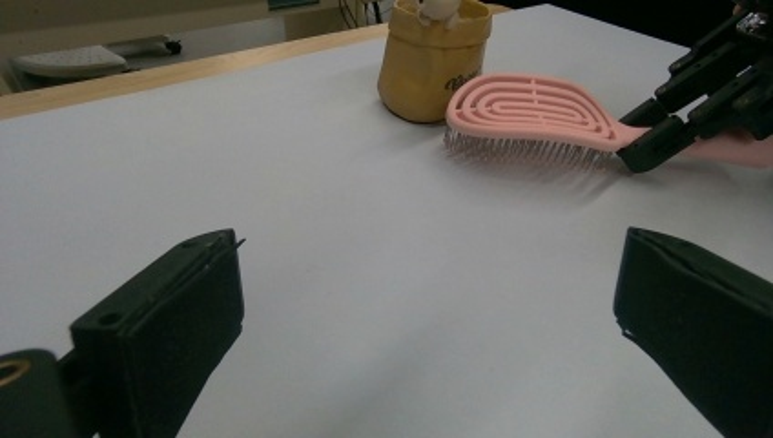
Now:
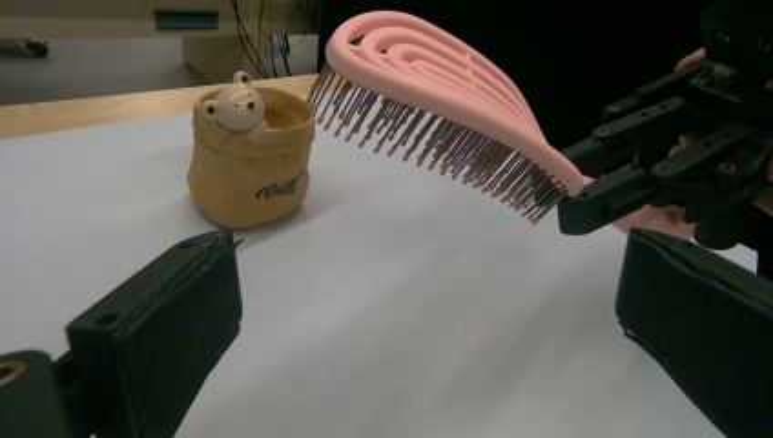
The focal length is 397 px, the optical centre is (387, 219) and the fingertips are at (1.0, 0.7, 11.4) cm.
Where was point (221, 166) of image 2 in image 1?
[417, 60]
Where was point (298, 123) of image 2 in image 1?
[481, 15]
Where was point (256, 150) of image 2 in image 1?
[449, 40]
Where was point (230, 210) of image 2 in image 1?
[422, 103]
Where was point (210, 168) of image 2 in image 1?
[406, 64]
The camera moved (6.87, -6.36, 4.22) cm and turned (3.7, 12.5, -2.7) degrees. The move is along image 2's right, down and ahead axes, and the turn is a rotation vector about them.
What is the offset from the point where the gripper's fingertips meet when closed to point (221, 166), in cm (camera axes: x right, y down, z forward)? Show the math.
Match in image 1: (417, 60)
Lens distortion: small
Corrected for the turn = (417, 60) rotated by (-3.7, -12.5, 2.7) degrees = (337, 88)
Shift in x = 337 − 221 = 116 px
Pixels from centre = 337 − 387 = -50 px
Depth = (focal length × move right − pixels from centre × move ahead) / shift = (397 × 6.87 − (-50) × 4.22) / 116 = (2727.39 − (-211)) / 116 = 2938.39 / 116 = 25.3 cm
Right of the camera = (x − centre x) × depth / focal length = (221 − 387) × 25.3 / 397 = -10.6 cm
Down from the camera = (y − centre y) × depth / focal length = (166 − 219) × 25.3 / 397 = -3.4 cm
From the fingertips = (right, down, depth) − fingertips = (-10.6, -3.4, 25.3) − (1.0, 0.7, 11.4) = (-11.6, -4.1, 13.9) cm
Would the fingertips close on that exact spot? no
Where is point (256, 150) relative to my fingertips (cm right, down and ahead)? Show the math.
Match in image 1: (449, 40)
Lens distortion: small
Corrected for the turn = (449, 40) rotated by (-3.7, -12.5, 2.7) degrees = (369, 73)
Shift in x = 369 − 256 = 113 px
Pixels from centre = 369 − 387 = -18 px
Depth = (focal length × move right − pixels from centre × move ahead) / shift = (397 × 6.87 − (-18) × 4.22) / 113 = (2727.39 − (-75.96)) / 113 = 2803.35 / 113 = 24.8 cm
Right of the camera = (x − centre x) × depth / focal length = (256 − 387) × 24.8 / 397 = -8.2 cm
Down from the camera = (y − centre y) × depth / focal length = (150 − 219) × 24.8 / 397 = -4.3 cm
From the fingertips = (right, down, depth) − fingertips = (-8.2, -4.3, 24.8) − (1.0, 0.7, 11.4) = (-9.2, -5.0, 13.4) cm
Would the fingertips close on that exact spot? no
